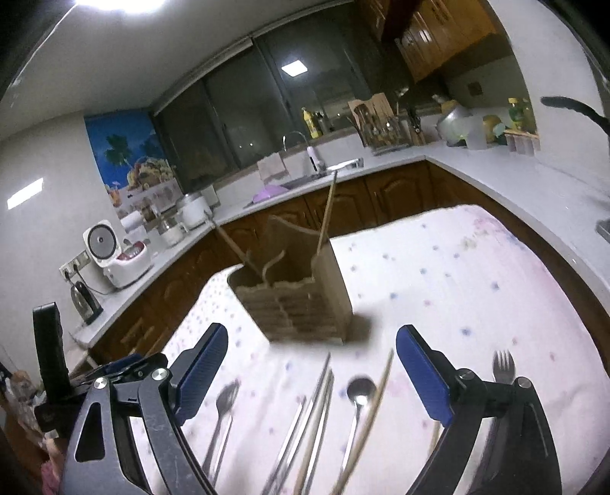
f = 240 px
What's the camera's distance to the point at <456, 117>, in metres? 0.851
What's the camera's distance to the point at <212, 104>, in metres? 1.745
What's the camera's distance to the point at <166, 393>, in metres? 0.062
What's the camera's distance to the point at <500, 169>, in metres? 0.506
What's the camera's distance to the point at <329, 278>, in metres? 0.298
